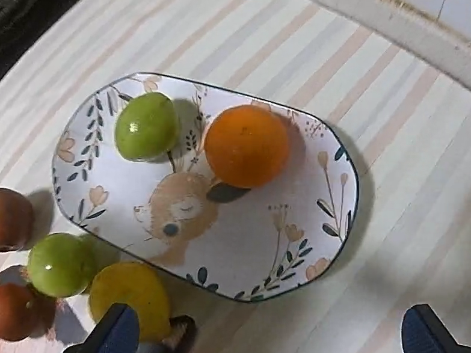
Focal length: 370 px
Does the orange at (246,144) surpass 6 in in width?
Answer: No
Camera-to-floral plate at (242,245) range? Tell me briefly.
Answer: The depth at the floral plate at (242,245) is 11.5 in.
